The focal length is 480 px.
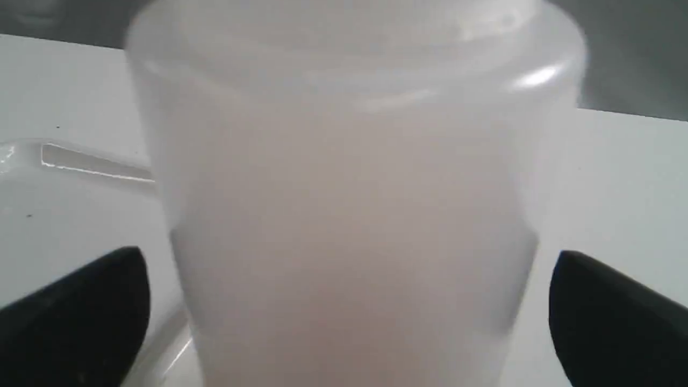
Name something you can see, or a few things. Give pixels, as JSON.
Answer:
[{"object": "bottle", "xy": [350, 204]}]

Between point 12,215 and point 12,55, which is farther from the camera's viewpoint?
point 12,55

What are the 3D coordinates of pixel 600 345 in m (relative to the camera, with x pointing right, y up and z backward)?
(0.046, -0.030, -0.088)

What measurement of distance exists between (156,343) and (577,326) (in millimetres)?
149

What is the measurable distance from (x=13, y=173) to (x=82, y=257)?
93 mm

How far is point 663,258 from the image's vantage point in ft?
0.827

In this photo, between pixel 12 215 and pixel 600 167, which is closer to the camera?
pixel 12 215

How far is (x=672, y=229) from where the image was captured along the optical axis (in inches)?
10.82

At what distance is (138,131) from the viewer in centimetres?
31.8

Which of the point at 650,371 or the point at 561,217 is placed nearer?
the point at 650,371

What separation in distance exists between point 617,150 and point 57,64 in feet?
1.469

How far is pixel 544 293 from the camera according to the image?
0.732 ft

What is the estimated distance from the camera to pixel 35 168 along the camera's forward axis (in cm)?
27.5

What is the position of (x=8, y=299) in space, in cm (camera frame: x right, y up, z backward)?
(-13.5, -4.7, -19.4)

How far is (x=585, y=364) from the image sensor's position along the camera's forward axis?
0.299 ft

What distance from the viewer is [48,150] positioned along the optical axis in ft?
0.957

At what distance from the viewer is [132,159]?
11.35 inches

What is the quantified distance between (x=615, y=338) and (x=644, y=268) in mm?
191
